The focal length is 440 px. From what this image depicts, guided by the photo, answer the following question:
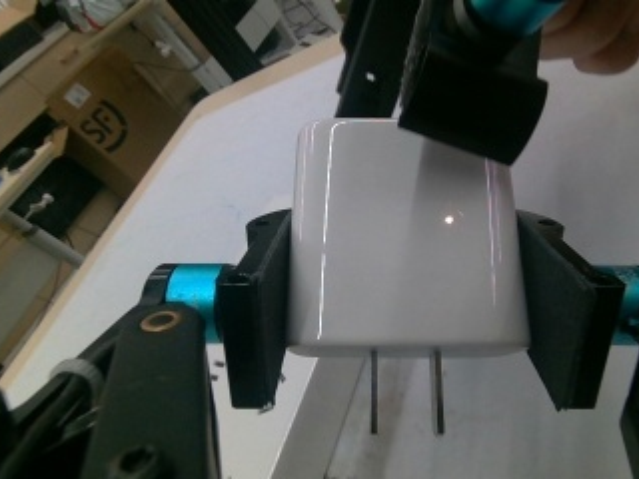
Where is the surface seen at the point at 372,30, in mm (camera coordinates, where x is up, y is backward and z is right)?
(74, -152, 19)

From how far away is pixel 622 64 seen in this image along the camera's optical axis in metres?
0.135

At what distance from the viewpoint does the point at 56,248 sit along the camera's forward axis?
2297mm

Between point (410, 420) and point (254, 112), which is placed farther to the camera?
point (254, 112)

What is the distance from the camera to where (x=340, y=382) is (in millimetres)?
182

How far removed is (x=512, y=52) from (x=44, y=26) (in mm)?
2584

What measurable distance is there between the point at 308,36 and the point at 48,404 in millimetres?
2442

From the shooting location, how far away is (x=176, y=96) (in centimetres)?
245.9

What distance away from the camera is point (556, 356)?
79 millimetres

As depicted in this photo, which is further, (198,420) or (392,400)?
(392,400)

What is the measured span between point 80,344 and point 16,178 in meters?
1.282

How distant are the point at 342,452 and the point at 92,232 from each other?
2.788 meters

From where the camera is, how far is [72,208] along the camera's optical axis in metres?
2.551

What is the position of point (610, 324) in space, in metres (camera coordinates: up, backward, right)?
(-0.014, -0.069, 0.049)

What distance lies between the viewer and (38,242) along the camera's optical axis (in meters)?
2.264

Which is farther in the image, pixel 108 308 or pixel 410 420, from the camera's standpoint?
pixel 108 308

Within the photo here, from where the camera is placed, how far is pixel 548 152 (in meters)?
0.208
